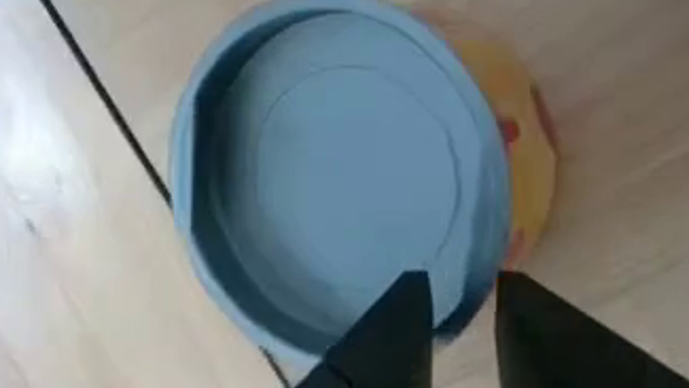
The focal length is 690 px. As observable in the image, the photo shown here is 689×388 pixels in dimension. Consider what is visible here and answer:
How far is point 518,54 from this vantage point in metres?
0.128

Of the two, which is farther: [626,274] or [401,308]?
[626,274]

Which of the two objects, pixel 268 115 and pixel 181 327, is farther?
pixel 181 327

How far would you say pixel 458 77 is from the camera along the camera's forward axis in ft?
0.336

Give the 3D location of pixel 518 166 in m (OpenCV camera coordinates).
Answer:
(0.029, -0.005, 0.112)

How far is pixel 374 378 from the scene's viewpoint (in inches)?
2.73

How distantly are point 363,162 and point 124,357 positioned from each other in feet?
0.621

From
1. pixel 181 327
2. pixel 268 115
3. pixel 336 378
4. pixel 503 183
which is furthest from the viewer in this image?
pixel 181 327

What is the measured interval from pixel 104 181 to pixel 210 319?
64 millimetres

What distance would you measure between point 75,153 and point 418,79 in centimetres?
19.0

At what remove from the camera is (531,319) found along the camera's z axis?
0.089 metres

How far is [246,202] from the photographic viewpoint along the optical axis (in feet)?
0.420

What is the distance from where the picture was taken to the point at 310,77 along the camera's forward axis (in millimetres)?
117

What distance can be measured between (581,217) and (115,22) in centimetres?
12.5

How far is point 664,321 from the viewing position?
0.166m

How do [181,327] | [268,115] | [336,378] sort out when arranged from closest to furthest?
1. [336,378]
2. [268,115]
3. [181,327]

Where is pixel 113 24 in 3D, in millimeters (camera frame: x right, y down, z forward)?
(-58, -43, 181)

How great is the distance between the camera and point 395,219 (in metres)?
0.114

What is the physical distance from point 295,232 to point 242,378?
0.133 meters

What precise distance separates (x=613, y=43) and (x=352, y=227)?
0.185ft

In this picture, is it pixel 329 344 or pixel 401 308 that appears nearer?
pixel 401 308

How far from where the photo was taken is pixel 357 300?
119 mm

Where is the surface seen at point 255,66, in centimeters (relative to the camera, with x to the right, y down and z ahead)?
(-1.5, -2.2, 12.1)
